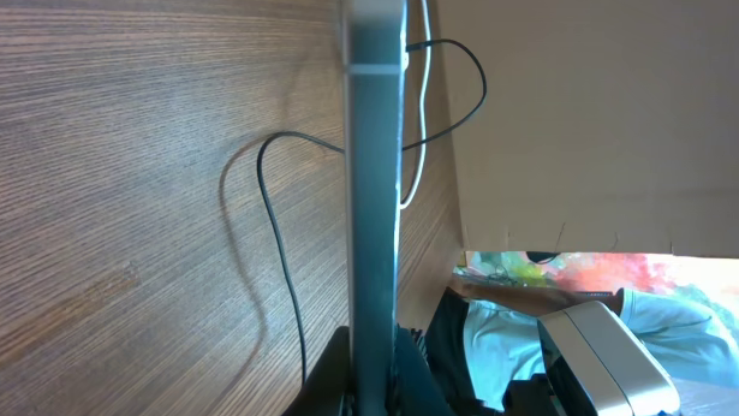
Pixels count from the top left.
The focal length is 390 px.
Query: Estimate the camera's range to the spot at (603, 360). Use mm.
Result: 121 mm
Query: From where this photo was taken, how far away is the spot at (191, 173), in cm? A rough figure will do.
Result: 28 cm
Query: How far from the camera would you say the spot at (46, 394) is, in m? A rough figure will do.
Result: 0.20 m
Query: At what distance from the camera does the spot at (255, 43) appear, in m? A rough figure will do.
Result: 0.33 m
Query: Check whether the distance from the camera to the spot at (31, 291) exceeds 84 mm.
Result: yep
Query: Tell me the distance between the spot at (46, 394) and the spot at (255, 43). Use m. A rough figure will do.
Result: 0.28 m
